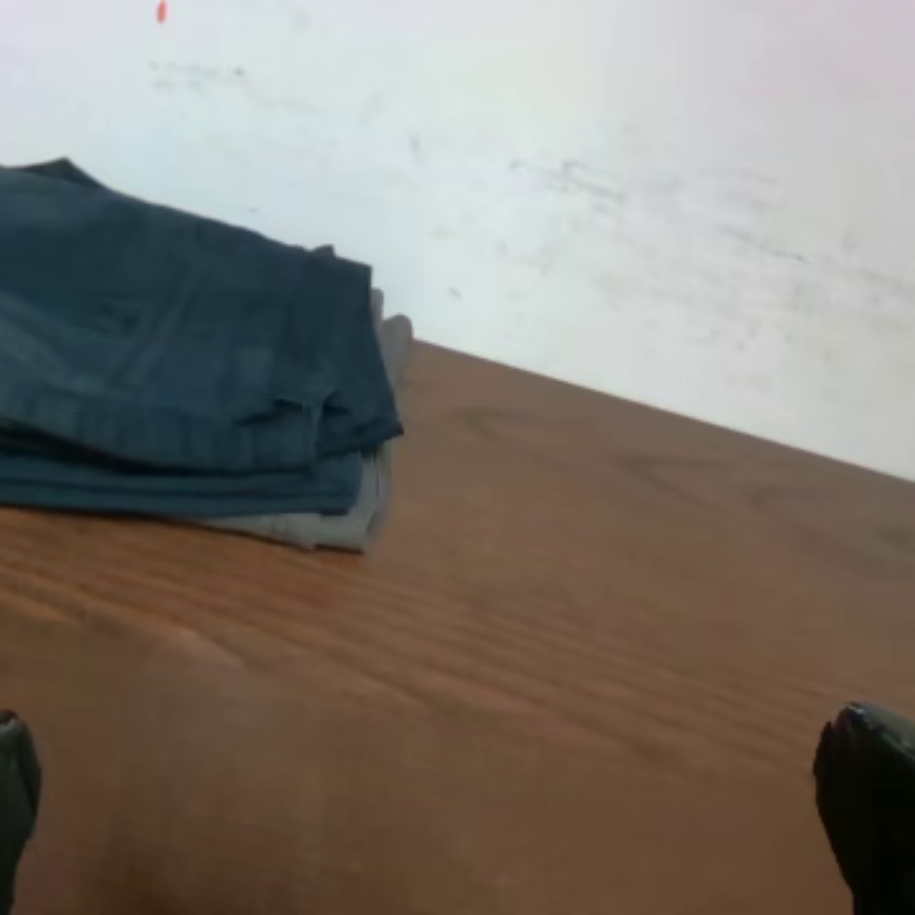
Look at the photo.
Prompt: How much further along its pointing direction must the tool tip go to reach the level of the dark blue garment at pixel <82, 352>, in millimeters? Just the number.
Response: 292

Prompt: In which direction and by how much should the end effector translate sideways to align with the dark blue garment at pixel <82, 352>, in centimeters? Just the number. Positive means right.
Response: -16.1

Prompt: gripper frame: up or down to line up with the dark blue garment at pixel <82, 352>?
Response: down

